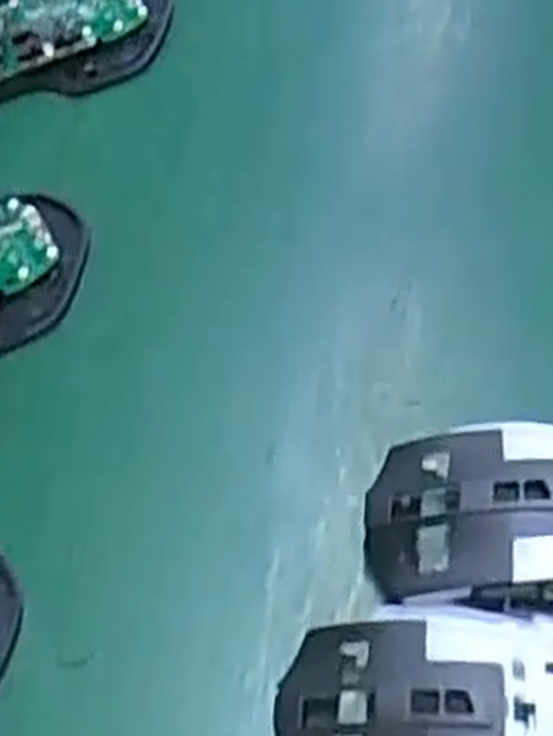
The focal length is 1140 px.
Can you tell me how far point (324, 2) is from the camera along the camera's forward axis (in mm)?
528

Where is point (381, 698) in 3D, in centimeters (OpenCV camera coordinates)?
(2.9, 9.0, 31.0)

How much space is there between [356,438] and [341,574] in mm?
48

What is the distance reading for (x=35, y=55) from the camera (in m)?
0.491

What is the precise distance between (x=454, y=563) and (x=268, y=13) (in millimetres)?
292

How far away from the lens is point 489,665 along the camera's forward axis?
1.013 ft

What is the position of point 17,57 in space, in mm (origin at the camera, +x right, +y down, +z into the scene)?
(-108, -129, 483)

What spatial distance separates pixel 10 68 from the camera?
1.585ft

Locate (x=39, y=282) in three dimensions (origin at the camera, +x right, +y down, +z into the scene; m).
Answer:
(-0.088, -0.031, 0.427)

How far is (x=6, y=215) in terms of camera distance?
1.455ft

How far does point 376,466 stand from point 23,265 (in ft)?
0.508

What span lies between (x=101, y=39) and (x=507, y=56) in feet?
0.601

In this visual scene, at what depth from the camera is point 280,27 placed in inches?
20.33

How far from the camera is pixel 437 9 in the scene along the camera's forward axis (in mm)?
509

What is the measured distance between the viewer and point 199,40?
0.512m

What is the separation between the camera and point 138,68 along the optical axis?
1.633 ft
